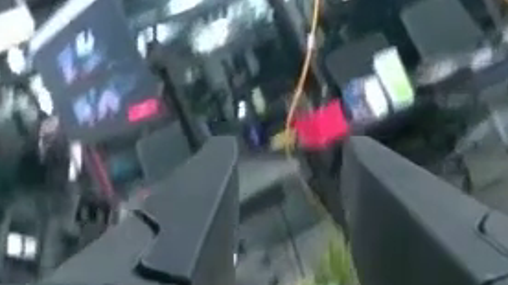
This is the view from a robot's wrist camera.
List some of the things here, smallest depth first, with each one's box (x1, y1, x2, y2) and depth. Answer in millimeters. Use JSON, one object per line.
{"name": "red object", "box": [127, 97, 160, 123], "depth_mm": 1185}
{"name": "red object", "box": [294, 99, 352, 149], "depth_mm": 2390}

